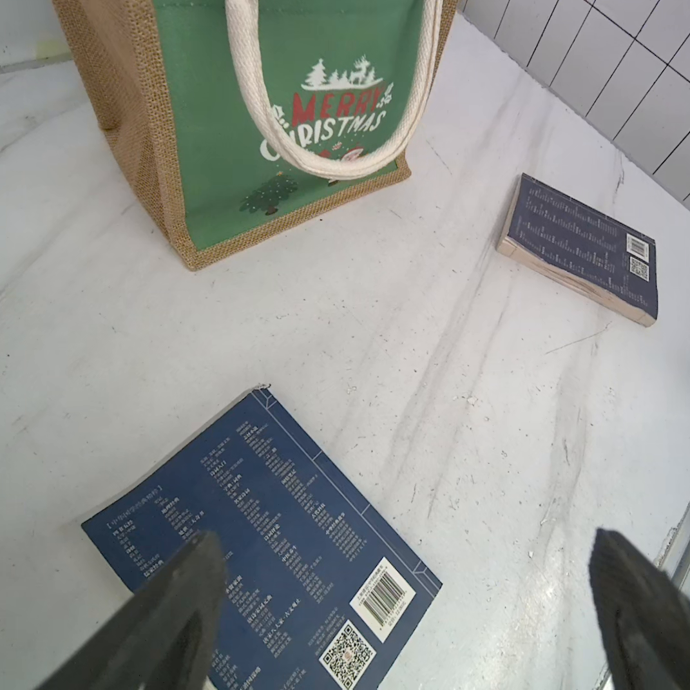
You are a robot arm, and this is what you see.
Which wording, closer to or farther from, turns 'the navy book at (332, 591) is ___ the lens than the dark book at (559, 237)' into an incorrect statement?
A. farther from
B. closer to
A

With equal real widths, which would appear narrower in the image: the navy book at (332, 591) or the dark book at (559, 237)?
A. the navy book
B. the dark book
B

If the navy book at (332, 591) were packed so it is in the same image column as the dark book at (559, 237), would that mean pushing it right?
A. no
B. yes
B

